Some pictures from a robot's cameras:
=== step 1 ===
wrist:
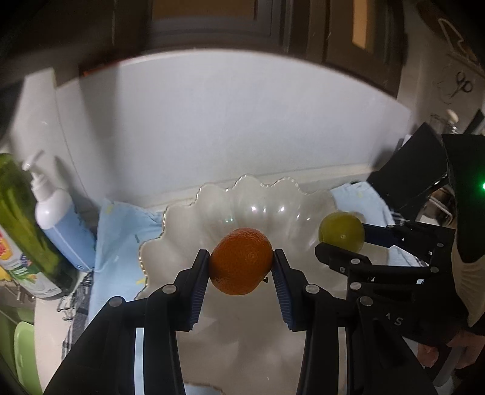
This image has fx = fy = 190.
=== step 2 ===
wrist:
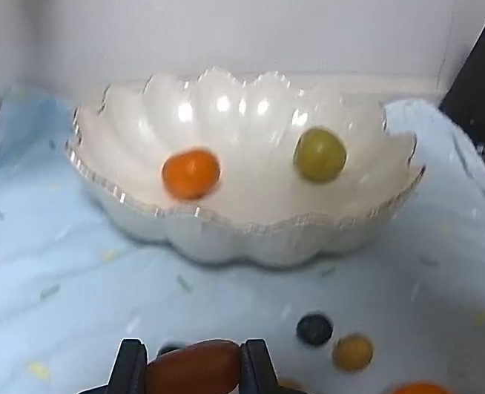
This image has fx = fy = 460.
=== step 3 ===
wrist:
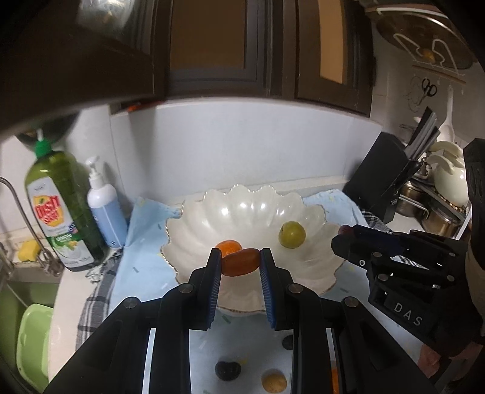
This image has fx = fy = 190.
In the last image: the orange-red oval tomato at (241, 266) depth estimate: 5 inches
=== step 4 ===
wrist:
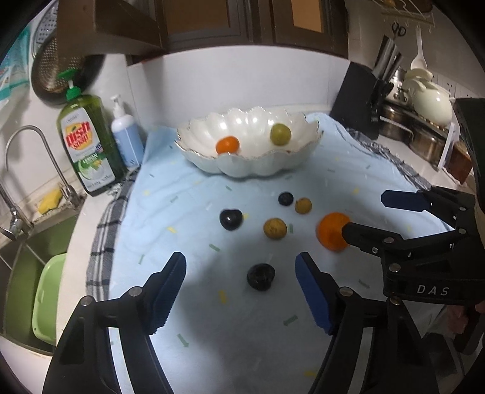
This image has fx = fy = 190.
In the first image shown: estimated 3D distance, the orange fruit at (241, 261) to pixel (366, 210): 13 inches
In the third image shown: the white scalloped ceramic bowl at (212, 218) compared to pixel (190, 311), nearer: pixel (190, 311)
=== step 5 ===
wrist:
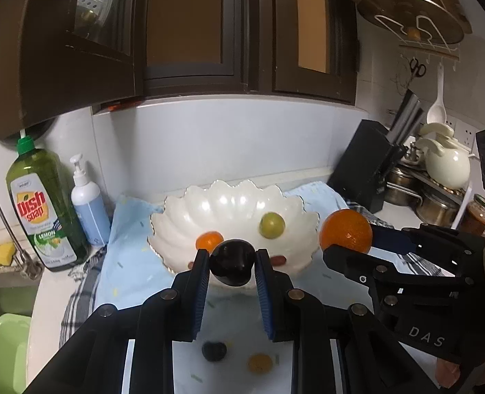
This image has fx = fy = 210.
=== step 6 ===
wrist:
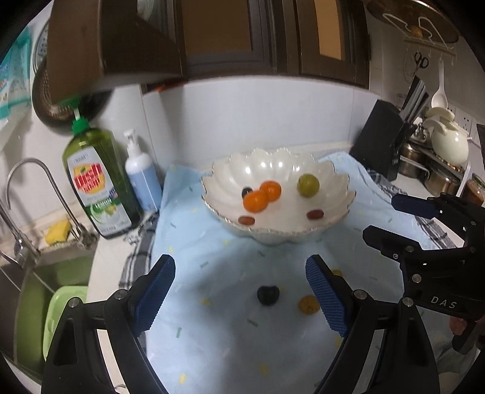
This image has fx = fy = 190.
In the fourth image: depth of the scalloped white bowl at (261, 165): 10 inches
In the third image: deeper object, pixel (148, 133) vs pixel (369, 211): pixel (369, 211)
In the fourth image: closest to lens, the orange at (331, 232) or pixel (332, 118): the orange at (331, 232)
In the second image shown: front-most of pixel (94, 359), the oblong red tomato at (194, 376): the oblong red tomato at (194, 376)
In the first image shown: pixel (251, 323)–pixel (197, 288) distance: 5 inches
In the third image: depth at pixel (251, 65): 16 inches
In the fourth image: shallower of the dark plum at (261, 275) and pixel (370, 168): the dark plum at (261, 275)
